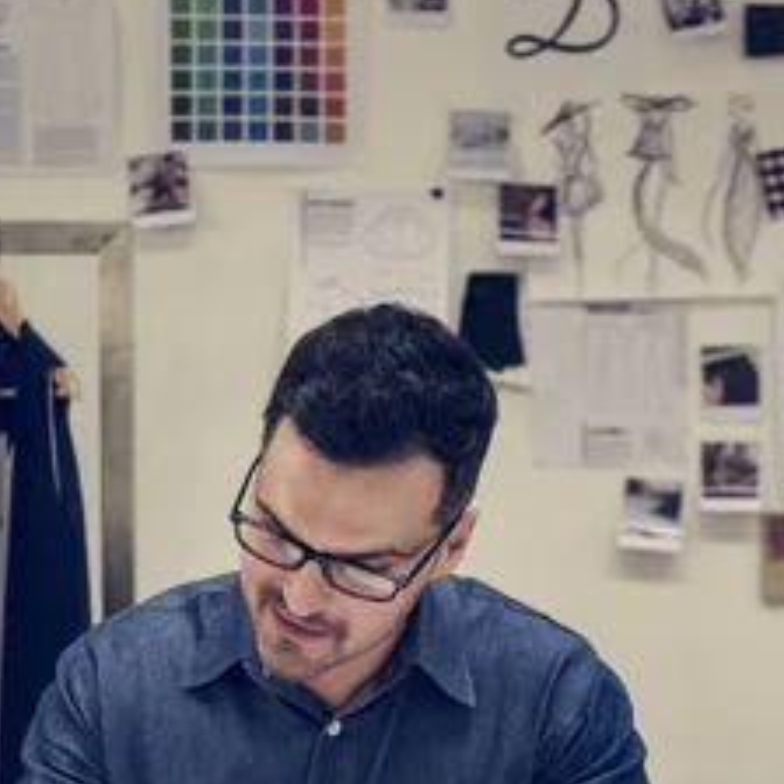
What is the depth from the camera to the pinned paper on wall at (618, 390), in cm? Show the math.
Edges: (611, 302), (611, 473)
Actual size across the view ≈ 26.9 cm
Size in the image = 473 - 302 = 171 px
Focal length ≈ 2400 px
Depth = focal length · actual size / size in the image = 2400 · 26.9 / 171 = 377.5 cm
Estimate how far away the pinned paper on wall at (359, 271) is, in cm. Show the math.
Edges: (291, 265), (449, 265)
Actual size across the view ≈ 24.5 cm
Size in the image = 449 - 291 = 158 px
Depth = focal length · actual size / size in the image = 2400 · 24.5 / 158 = 372.2 cm
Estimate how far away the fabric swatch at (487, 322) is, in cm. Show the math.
Edges: (487, 271), (493, 373)
Actual size across the view ≈ 16.1 cm
Size in the image = √((493 - 487)² + (373 - 271)²) = 102 px
Depth = focal length · actual size / size in the image = 2400 · 16.1 / 102 = 378.8 cm
